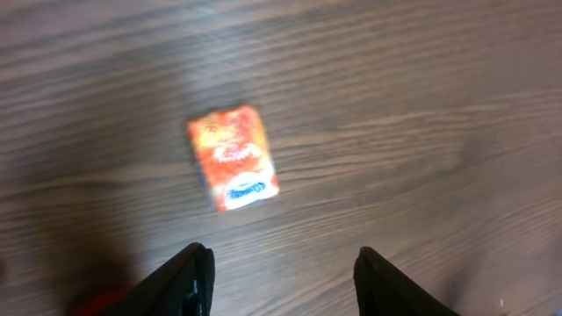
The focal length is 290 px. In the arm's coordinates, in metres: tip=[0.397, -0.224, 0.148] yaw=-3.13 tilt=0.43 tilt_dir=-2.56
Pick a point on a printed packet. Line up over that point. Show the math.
Printed packet: at (226, 134)
Where the gripper would land: (219, 168)
Gap right in the picture ≈ 0.006 m
Gap up in the picture ≈ 0.025 m
Picture right, in the arm's axes = (cos(yaw), sin(yaw)) = (cos(-3.13), sin(-3.13)) = (-1.000, -0.012)
Picture up, in the arm's axes = (-sin(yaw), cos(yaw)) = (0.012, -1.000)
Move = gap right · picture right + gap up · picture up = 0.006 · (-1.000, -0.012) + 0.025 · (0.012, -1.000) = (-0.006, -0.025) m
Target = tip + move = (0.397, -0.224) + (-0.006, -0.025) = (0.391, -0.249) m
Length of the move = √((-0.006)² + (-0.025)²) = 0.026 m
Lined up before moving (within 0.02 m)? 0.026 ≥ 0.02, so no
